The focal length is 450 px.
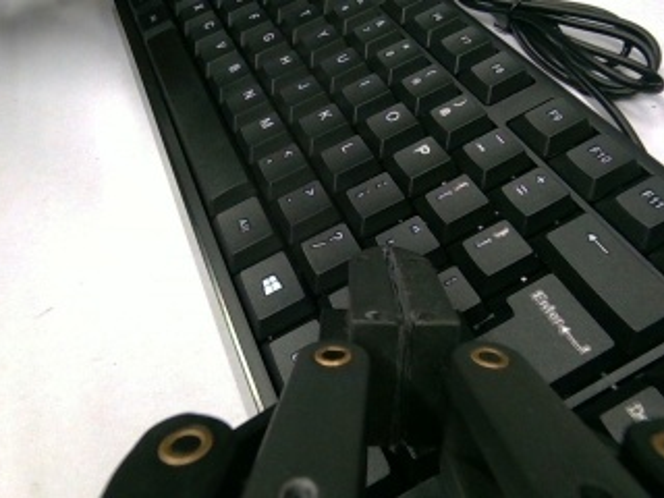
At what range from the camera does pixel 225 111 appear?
0.571 ft

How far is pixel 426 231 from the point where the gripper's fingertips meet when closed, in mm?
23

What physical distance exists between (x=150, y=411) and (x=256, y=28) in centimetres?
15.7

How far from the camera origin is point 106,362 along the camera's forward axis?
14.5cm

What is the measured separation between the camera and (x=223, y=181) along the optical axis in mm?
152

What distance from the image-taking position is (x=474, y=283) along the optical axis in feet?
0.39

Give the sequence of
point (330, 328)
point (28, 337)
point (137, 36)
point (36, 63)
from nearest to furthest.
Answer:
point (330, 328) < point (28, 337) < point (137, 36) < point (36, 63)

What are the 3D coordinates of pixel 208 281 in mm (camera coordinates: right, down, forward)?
(-42, 11, 153)

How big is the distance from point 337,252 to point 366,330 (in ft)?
0.19

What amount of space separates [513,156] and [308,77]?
8.2cm

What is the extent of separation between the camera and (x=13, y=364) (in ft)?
0.49

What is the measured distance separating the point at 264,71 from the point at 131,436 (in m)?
0.14

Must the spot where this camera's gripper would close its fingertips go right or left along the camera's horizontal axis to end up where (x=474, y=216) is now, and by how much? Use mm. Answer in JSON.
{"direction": "right", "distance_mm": 29}

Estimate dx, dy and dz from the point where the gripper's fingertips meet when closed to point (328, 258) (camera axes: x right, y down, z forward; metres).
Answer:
(-0.012, -0.004, 0.015)

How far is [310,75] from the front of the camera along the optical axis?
0.17 metres

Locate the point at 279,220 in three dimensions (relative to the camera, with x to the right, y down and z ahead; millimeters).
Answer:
(-17, -9, 143)

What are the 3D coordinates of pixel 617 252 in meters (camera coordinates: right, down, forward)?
(0.071, 0.001, 0.111)

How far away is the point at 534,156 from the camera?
13.4cm

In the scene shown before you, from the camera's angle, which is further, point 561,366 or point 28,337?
point 28,337

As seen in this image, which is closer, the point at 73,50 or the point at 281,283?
the point at 281,283

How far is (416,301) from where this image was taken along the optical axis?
0.238ft

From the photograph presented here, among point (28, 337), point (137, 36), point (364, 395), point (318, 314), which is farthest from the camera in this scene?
point (137, 36)

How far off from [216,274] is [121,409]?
49 mm

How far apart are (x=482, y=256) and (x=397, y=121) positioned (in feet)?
0.18

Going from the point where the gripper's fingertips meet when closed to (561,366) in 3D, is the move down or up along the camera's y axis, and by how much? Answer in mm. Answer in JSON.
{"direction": "down", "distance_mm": 20}

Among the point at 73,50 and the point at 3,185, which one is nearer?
the point at 3,185

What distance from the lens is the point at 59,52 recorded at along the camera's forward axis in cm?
24.9
